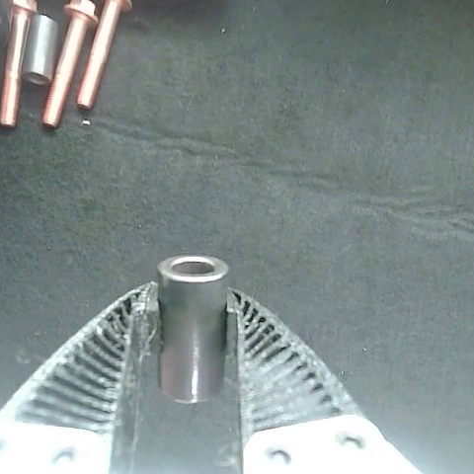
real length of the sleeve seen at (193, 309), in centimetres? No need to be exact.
4 cm
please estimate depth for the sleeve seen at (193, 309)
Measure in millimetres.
120 mm
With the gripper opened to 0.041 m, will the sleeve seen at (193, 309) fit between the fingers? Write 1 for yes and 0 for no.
1
